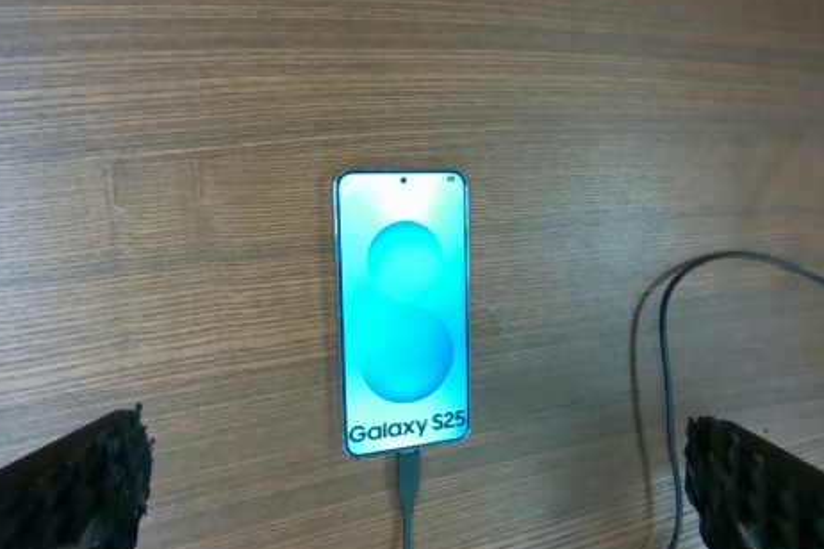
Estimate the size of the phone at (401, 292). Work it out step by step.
Real size: about 14.4 cm
Opposite edges: (400, 171), (403, 447)
Size in the image = sqrt((403 - 400)^2 + (447 - 171)^2) = 276 px
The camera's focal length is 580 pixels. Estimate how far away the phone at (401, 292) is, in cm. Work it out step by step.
Distance from the camera = focal length * real size / size in the image = 580 * 14.4 / 276 = 30.3 cm
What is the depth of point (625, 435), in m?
0.365
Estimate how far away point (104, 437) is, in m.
0.084
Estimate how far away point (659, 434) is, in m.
0.375
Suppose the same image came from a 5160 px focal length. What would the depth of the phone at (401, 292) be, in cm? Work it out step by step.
Distance from the camera = focal length * real size / size in the image = 5160 * 14.4 / 276 = 269.2 cm
